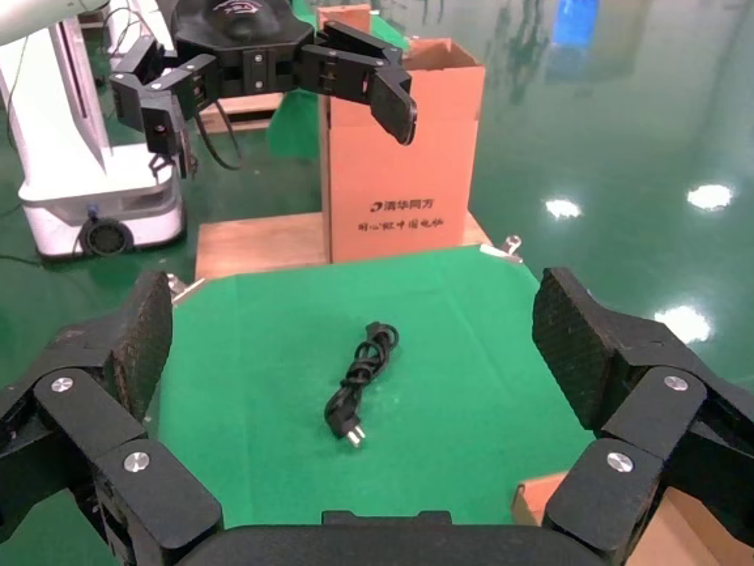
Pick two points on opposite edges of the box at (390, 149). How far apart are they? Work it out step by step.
Physical size ≈ 39.9 cm
Edge pixels: (322, 153), (475, 146)
Size in pixels = √((475 − 322)² + (153 − 146)²) = 153 px
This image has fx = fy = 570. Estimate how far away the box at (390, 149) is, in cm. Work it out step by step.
Distance = focal length × physical size ÷ size in pixels = 570 × 39.9 ÷ 153 = 148.6 cm
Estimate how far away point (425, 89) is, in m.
1.393
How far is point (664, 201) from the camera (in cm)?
220.6
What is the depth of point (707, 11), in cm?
423.7
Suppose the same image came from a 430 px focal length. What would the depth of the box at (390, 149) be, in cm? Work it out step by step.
Distance = focal length × physical size ÷ size in pixels = 430 × 39.9 ÷ 153 = 112.1 cm
